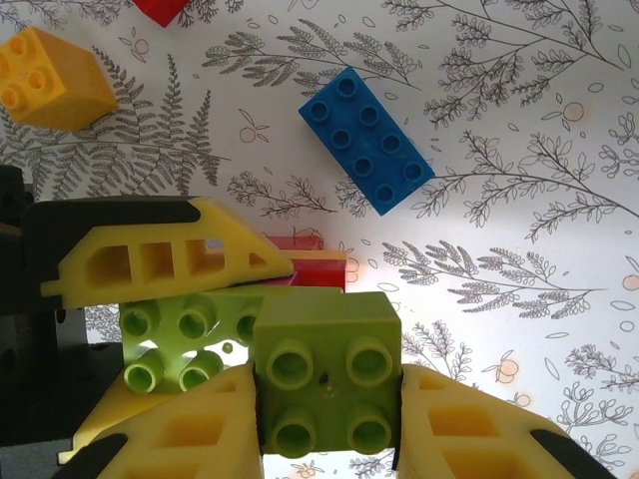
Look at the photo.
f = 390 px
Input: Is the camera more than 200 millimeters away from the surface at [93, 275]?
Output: Nope
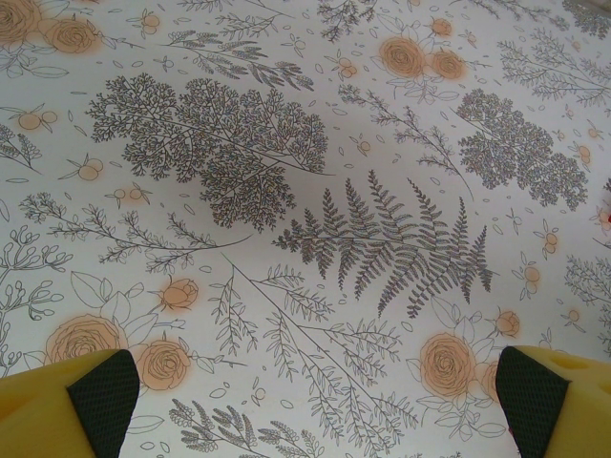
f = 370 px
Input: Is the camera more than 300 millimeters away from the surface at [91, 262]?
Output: Nope
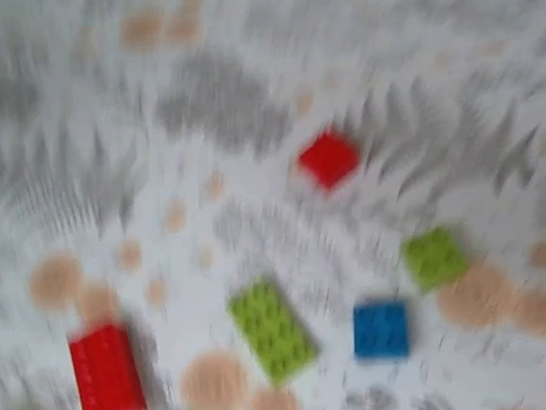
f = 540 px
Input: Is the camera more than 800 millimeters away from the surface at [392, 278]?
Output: Nope
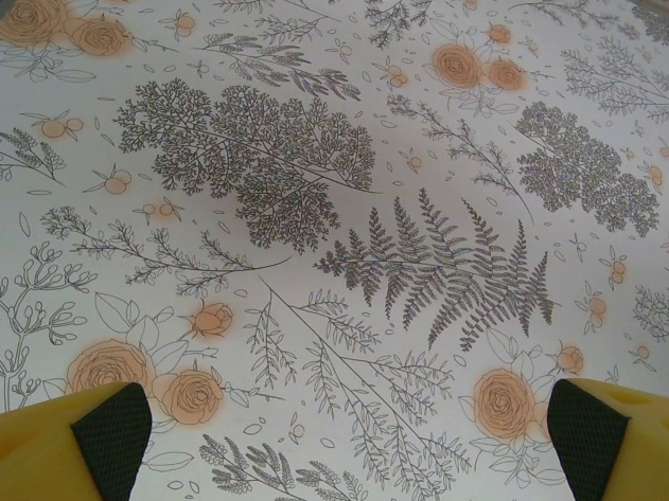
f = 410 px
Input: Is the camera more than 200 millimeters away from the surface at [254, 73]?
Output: Yep
